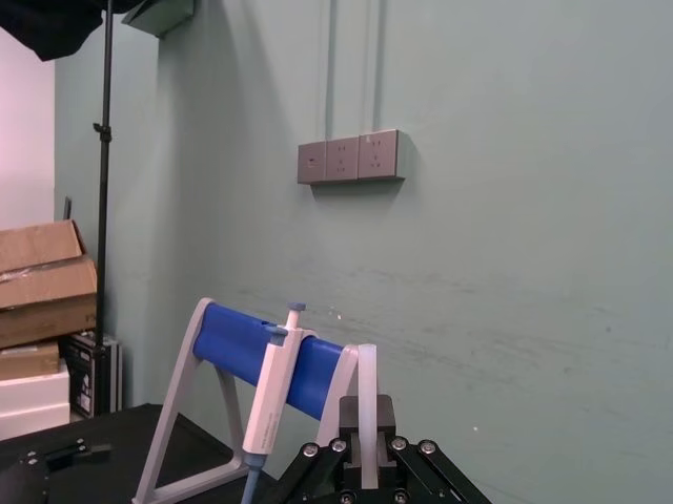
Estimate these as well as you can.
Is the gap between the camera and the spot at x=32, y=97 smaller than 4 metres?
yes
Looking at this photo, is the black pole @ x=103, y=209 or the spot at x=612, y=81 farther from where the picture was taken?
black pole @ x=103, y=209
How far does the spot at x=126, y=332 lie from the point of view of this shot in m?
1.63
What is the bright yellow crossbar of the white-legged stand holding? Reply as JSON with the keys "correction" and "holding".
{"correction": "the crossbar is blue, not yellow", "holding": "a pipette"}
Taking the spot at x=496, y=122 as the reference, how far behind it is the spot at x=175, y=36 in depth in m?
0.69
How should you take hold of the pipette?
Grip it gently around its body and lift it clear of the stand without bumping its narrow tip.
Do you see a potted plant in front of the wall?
No, there isn't one.
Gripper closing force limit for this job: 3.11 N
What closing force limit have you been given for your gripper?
3.11 N
